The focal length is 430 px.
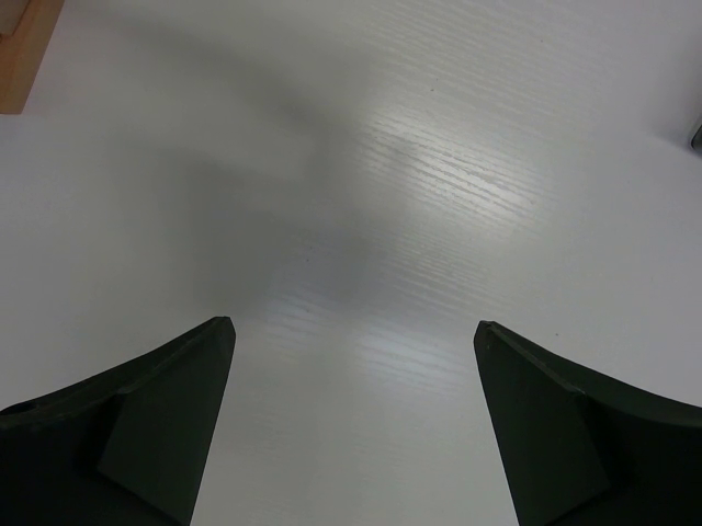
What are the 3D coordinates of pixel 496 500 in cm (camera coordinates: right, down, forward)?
(9.2, 15.6, 28.8)

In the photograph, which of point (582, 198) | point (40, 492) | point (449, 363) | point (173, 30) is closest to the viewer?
point (40, 492)

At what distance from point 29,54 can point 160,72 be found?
0.178 feet

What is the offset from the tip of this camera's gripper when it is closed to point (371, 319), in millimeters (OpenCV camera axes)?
(10, 7, 93)

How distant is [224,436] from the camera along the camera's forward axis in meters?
0.263

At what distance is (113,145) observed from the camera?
0.679 ft

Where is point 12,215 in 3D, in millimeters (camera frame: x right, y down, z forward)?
(-175, -27, 215)

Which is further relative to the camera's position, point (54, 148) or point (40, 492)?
point (54, 148)

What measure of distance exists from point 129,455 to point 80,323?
0.618 feet

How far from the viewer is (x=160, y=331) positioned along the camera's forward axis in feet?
0.784

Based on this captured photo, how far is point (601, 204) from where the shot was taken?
22.7 cm

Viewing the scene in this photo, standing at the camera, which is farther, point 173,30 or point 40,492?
point 173,30

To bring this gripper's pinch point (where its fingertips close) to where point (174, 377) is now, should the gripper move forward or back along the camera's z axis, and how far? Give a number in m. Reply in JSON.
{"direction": "back", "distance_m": 0.047}

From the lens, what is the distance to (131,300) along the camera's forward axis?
0.233m

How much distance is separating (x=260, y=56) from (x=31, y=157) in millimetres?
122

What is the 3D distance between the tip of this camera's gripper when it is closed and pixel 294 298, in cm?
9.3

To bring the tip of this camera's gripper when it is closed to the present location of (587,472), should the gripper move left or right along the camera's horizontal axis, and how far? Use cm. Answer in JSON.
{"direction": "right", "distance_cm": 4.4}

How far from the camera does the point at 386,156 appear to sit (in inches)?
8.44

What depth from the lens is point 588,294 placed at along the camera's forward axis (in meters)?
0.243

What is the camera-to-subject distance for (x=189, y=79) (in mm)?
199

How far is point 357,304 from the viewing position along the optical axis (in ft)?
0.783

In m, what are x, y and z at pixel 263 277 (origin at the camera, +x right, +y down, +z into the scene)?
(-0.051, 0.005, 0.232)

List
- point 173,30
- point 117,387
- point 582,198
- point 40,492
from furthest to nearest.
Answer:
point 582,198
point 173,30
point 117,387
point 40,492

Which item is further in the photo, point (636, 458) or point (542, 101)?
point (542, 101)

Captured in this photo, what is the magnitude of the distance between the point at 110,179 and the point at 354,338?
151 millimetres

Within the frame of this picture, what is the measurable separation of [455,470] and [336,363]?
0.366 feet

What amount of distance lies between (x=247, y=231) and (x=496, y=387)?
148 mm
